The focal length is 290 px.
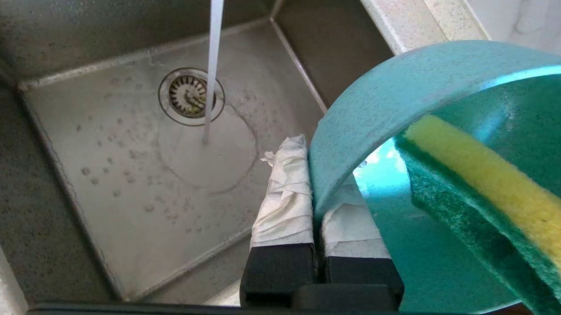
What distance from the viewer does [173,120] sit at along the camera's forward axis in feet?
1.685

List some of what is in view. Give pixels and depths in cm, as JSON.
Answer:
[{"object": "sink", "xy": [140, 183], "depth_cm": 46.3}]

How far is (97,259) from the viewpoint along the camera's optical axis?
41.2cm

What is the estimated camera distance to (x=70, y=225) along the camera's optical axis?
15.13 inches

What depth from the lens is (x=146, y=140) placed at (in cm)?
48.7

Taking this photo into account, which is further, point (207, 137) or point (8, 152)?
point (207, 137)

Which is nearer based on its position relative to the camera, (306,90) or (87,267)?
(87,267)

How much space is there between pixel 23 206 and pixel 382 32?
496 mm

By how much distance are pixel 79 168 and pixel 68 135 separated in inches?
2.23

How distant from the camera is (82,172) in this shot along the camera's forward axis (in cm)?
43.9

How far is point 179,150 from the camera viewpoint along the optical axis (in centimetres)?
50.1

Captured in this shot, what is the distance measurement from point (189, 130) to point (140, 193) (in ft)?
0.442

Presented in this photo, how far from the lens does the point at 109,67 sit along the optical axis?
19.68 inches

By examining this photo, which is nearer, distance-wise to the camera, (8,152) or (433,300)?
(433,300)

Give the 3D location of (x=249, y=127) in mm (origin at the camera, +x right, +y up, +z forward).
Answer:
(-60, 58, 557)

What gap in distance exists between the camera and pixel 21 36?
0.382 meters

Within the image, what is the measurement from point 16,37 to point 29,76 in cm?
7.9

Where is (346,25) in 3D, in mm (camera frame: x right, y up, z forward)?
(113, 227, 498)
